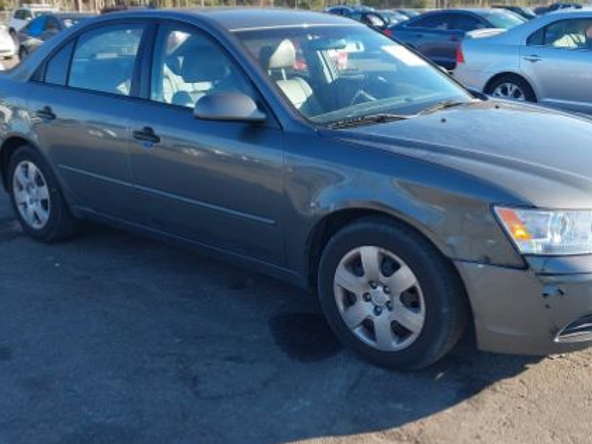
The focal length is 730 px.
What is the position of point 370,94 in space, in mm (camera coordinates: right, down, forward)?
(415, -709, 4020)

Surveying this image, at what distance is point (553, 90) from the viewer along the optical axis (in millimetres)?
8837

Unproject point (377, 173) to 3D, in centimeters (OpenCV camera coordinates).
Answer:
(36, -22, 321)

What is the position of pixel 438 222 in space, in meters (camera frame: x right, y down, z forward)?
(0.59, 0.00, 3.03)

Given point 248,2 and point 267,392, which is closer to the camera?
point 267,392

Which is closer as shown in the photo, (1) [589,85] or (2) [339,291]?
(2) [339,291]

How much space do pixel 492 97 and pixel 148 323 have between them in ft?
8.34

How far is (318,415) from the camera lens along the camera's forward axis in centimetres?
310

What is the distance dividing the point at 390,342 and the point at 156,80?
2.09 meters

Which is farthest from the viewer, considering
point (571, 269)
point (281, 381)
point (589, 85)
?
point (589, 85)

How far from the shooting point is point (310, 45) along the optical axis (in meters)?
4.16

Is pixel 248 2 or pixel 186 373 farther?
pixel 248 2

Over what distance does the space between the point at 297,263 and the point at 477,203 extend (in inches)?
42.1

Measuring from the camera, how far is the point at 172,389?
334 cm

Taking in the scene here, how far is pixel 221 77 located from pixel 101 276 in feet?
5.13

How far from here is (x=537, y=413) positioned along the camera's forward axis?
3.05 meters

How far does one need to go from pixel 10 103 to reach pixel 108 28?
41.9 inches

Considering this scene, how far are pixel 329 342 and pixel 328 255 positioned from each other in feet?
1.72

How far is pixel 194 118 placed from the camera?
3.99 meters

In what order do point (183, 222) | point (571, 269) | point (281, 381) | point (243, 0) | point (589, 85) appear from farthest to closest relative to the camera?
point (243, 0) → point (589, 85) → point (183, 222) → point (281, 381) → point (571, 269)

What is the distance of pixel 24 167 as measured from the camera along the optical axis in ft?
17.5

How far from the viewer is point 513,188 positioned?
2932 mm

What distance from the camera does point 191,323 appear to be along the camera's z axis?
3.98 m
